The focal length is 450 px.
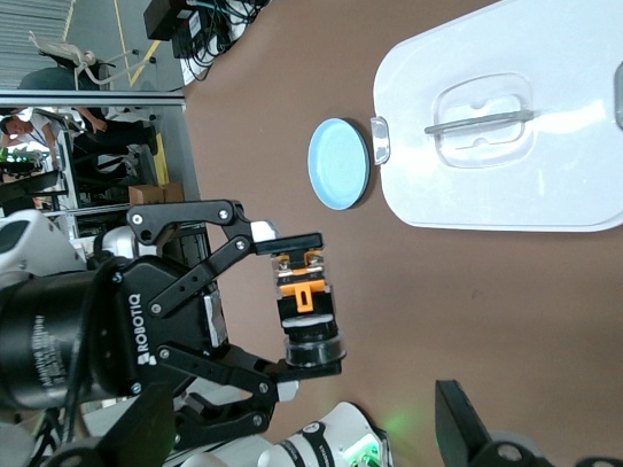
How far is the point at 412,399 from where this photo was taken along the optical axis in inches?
33.70

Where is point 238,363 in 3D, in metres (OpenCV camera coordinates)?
(-0.040, 0.072, 0.248)

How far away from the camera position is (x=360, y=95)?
83.0 centimetres

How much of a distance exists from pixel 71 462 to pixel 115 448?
0.01 m

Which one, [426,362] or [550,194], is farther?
[426,362]

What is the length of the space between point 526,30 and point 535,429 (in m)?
0.56

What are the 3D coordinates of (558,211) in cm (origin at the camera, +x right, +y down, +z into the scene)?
(24.5, -2.2, 42.7)

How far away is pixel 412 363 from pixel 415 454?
0.20 metres

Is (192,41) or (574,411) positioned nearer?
(574,411)

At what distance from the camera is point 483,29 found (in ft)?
1.50

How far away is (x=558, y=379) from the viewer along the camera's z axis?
0.61 meters

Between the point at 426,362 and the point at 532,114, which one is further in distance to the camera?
the point at 426,362

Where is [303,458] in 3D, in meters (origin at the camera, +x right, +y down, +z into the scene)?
(-0.015, 0.445, 0.881)

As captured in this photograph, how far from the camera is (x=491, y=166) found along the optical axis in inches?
18.80

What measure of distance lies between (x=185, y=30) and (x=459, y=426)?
1.42m

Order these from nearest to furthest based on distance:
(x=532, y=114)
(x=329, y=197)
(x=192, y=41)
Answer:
(x=532, y=114), (x=329, y=197), (x=192, y=41)

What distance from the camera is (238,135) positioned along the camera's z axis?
1.25 m

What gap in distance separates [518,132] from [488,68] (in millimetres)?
77

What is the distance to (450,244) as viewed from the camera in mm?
720

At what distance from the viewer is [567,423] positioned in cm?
60.8

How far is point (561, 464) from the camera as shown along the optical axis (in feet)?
2.04

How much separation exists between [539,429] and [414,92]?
1.719ft

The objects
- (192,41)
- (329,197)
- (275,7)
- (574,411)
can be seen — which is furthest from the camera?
(192,41)
